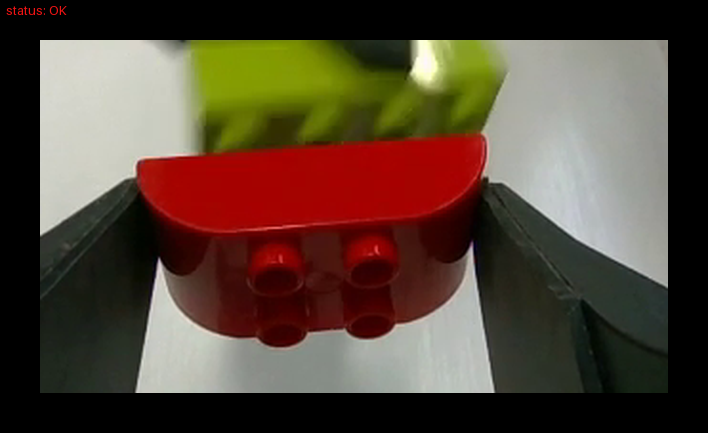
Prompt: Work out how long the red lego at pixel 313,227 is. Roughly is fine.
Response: The actual length of the red lego at pixel 313,227 is close to 6 centimetres.

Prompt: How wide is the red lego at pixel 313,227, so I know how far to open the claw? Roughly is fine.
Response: Edge to edge, the red lego at pixel 313,227 spans 3 centimetres.

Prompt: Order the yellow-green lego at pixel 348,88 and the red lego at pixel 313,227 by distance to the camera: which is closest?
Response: Of the two, the yellow-green lego at pixel 348,88 and the red lego at pixel 313,227, the one nearest the camera is the red lego.

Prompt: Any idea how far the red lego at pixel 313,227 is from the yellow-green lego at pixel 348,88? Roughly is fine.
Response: The distance separating the red lego at pixel 313,227 and the yellow-green lego at pixel 348,88 is roughly 3 centimetres.

